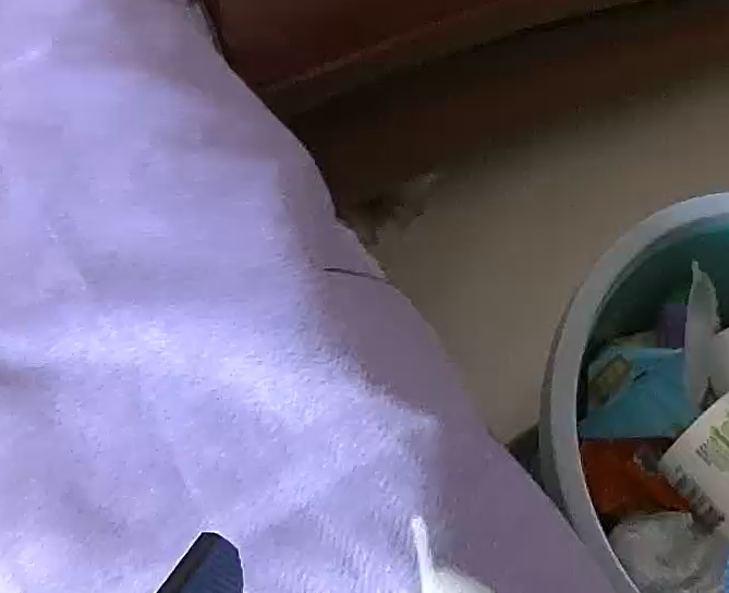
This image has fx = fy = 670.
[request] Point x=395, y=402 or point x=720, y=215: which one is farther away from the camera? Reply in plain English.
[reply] Point x=720, y=215 is the more distant one.
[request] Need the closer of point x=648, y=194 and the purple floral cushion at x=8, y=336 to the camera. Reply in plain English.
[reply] The purple floral cushion at x=8, y=336 is in front.
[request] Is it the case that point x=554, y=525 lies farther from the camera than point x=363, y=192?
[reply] No
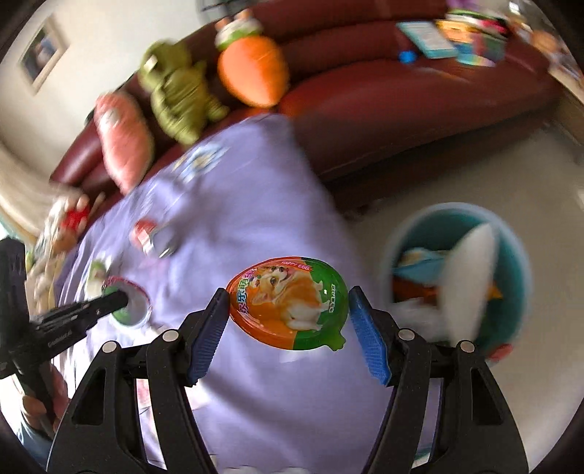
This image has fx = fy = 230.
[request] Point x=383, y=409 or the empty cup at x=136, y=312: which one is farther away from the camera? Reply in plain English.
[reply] The empty cup at x=136, y=312 is the more distant one.
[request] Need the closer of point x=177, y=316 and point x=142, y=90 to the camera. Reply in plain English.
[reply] Point x=177, y=316 is in front.
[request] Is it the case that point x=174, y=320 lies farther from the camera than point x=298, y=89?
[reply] No
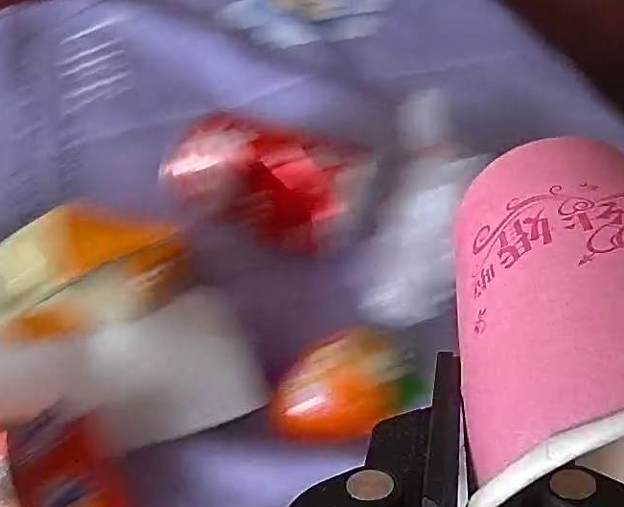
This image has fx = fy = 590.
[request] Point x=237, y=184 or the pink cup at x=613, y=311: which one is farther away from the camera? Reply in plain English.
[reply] Point x=237, y=184 is the more distant one.
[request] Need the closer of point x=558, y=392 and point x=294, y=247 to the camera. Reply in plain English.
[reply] Point x=558, y=392 is in front.
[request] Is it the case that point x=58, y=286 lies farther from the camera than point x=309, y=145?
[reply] No
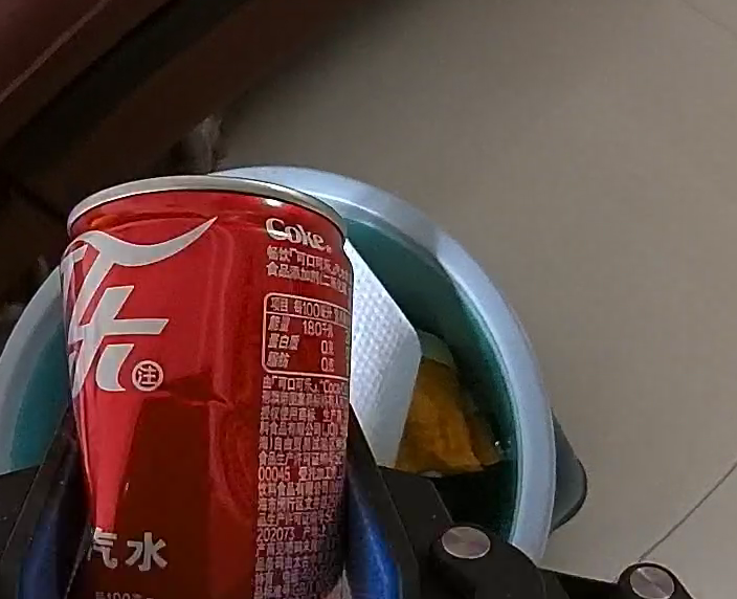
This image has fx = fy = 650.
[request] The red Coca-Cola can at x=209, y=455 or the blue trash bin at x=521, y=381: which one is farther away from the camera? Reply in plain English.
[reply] The blue trash bin is the more distant one.
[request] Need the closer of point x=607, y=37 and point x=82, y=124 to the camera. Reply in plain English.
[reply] Point x=82, y=124 is in front.
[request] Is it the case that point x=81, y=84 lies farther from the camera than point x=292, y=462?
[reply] Yes
